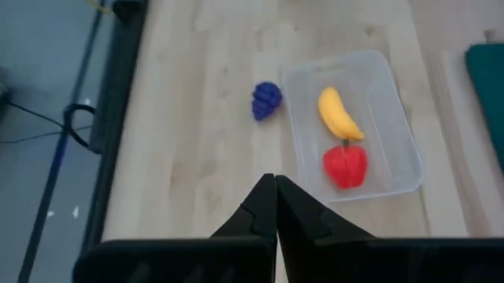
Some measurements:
- how wide the red fruit is?
- It measures about 5.2 centimetres.
- Tell me how wide the banana near (x=339, y=121) is.
- Roughly 3.3 centimetres.
- What depth does the camera see the banana near (x=339, y=121) at?
- It's about 36.0 centimetres away.
- Looking at this picture, how long is the banana near (x=339, y=121)?
- My estimate is 8.2 centimetres.
- I'd like to know the width of the container.
- Looks like 16.5 centimetres.
- Need the closer of the red fruit and the container to the camera.
- The red fruit is nearer.
